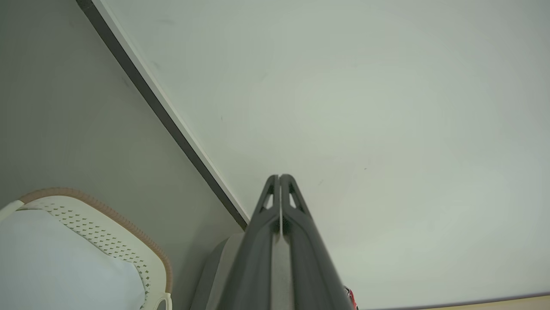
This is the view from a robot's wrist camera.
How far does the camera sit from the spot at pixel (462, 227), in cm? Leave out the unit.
87.3

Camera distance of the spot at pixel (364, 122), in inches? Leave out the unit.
24.9

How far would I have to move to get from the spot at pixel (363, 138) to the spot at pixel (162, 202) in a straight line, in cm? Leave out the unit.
65.1

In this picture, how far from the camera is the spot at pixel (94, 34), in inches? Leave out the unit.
20.6

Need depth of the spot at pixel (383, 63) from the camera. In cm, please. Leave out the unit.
53.3

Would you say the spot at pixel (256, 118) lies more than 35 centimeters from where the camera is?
Yes.

